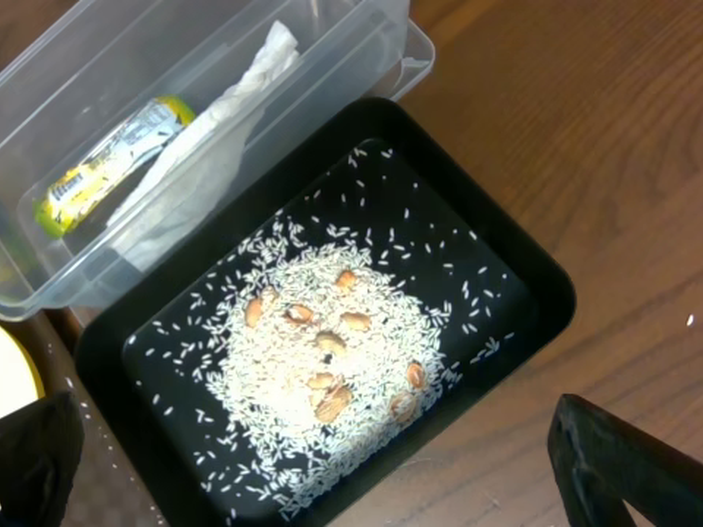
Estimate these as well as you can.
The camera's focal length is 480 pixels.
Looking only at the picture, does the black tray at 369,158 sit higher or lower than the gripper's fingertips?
Higher.
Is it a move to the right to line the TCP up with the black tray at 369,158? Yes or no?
Yes.
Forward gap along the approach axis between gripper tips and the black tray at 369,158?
Around 26.5 cm.
